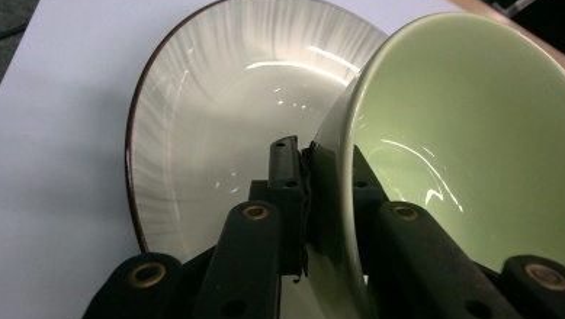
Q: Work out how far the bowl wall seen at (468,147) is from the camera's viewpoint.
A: 17.1 cm
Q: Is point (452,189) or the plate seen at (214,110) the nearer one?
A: the plate seen at (214,110)
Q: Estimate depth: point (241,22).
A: 14.2 cm
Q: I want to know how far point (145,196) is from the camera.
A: 9.4 cm
